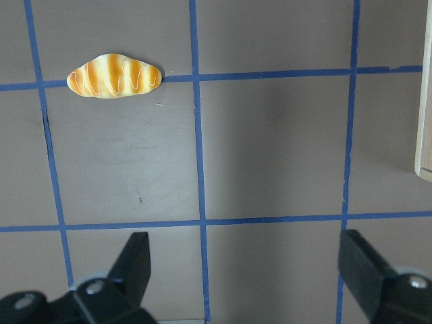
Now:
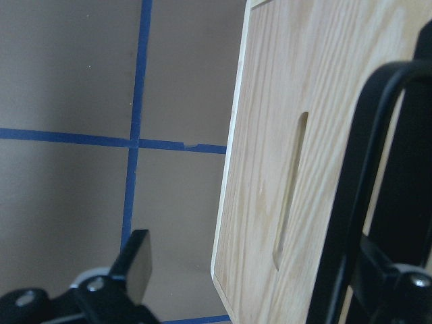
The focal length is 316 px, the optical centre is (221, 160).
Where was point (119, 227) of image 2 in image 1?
[343, 135]
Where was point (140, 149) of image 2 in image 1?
[357, 75]
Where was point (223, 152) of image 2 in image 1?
[420, 71]
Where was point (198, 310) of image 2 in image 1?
[404, 204]
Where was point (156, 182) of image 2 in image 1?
[369, 99]
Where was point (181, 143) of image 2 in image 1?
[387, 67]
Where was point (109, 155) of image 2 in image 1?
[336, 82]
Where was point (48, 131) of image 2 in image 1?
[299, 70]
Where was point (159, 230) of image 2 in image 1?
[372, 137]
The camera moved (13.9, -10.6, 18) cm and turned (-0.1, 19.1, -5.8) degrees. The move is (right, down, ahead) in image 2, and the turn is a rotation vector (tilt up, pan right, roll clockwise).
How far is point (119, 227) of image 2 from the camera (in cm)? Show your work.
Same point in image 1: (343, 135)
Lens distortion: small
Without the rotation = (343, 135) rotated by (0.1, -19.1, 5.8) degrees = (234, 143)
Disparity in x = 234 - 119 = 115 px
Pixels from centre = 234 - 221 = 13 px
Depth = (focal length · move right - pixels from centre · move ahead) / disparity = (316 · 13.9 - 13 · 18) / 115 = (4392.4 - 234) / 115 = 4158.4 / 115 = 36.2 cm
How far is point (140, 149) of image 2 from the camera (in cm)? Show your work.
Same point in image 1: (357, 75)
Lens distortion: small
Without the rotation = (357, 75) rotated by (0.1, -19.1, 5.8) degrees = (251, 89)
Disparity in x = 251 - 140 = 111 px
Pixels from centre = 251 - 221 = 30 px
Depth = (focal length · move right - pixels from centre · move ahead) / disparity = (316 · 13.9 - 30 · 18) / 111 = (4392.4 - 540) / 111 = 3852.4 / 111 = 34.7 cm
